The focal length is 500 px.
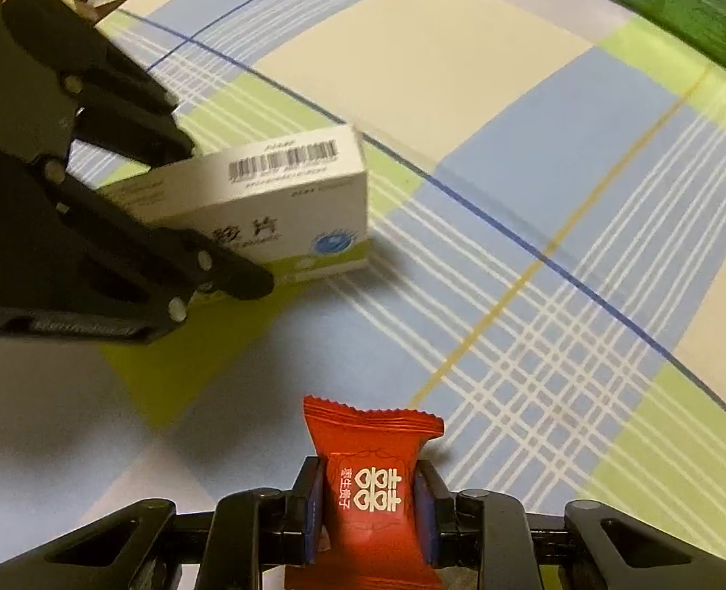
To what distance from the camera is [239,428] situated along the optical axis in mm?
195

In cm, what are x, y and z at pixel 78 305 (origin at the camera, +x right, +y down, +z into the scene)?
(-7.1, 0.1, 11.3)

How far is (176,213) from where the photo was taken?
164 millimetres

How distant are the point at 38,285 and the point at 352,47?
260 millimetres

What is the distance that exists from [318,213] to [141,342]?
7.7 centimetres

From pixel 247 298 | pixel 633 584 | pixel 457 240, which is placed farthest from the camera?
pixel 457 240

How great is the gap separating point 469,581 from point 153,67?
0.36 meters

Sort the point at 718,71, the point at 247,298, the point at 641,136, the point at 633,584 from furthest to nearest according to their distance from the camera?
the point at 718,71 > the point at 641,136 > the point at 247,298 > the point at 633,584

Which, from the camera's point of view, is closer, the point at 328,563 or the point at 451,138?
the point at 328,563

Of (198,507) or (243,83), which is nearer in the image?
(198,507)

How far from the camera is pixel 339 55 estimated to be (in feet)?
0.97

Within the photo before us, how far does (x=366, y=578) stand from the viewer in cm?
12.1

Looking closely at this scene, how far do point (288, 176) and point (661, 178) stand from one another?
20.2 centimetres

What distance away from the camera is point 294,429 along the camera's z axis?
0.635 feet

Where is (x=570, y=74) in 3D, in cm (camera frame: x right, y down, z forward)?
(12.8, -14.2, 27.9)

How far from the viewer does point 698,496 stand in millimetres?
167

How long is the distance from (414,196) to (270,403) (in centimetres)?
11.8

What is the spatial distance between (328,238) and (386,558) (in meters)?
0.12

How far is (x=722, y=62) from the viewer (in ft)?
0.92

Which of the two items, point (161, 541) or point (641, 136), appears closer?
point (161, 541)

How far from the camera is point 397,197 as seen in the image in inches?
9.52

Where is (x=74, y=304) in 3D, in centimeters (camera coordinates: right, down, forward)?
(-7.1, 0.1, 11.2)

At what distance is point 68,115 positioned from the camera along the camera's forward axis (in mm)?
129
